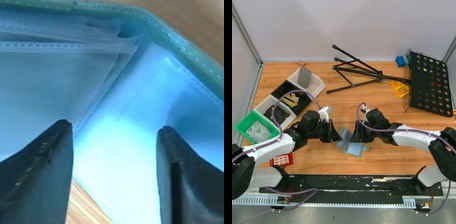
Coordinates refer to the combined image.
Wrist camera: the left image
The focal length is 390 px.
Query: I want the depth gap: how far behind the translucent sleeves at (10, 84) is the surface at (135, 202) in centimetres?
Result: 4.1 cm
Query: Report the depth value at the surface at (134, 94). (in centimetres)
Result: 14.3 cm
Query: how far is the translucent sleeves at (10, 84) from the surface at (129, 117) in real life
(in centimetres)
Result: 4.6 cm
